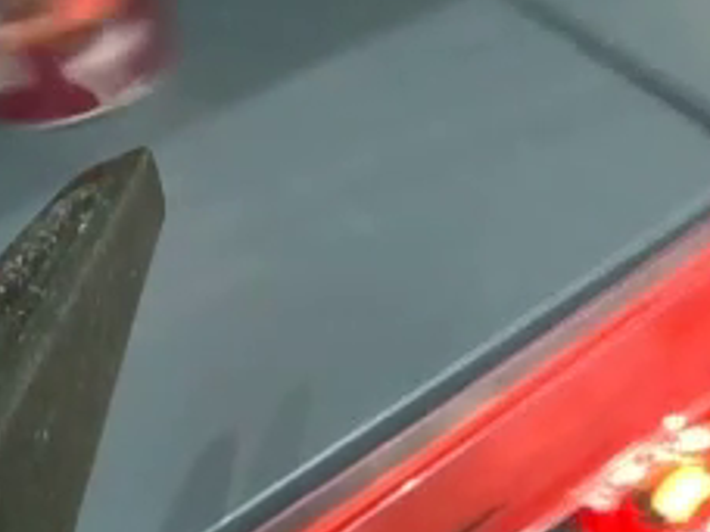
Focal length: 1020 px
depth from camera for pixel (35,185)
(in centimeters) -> 29.0 cm
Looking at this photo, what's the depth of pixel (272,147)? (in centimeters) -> 28.7 cm
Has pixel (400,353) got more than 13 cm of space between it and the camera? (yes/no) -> Yes
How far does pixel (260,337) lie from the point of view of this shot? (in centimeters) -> 24.5 cm
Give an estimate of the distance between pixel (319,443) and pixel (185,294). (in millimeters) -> 56 mm
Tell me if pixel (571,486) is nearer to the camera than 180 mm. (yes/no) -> No
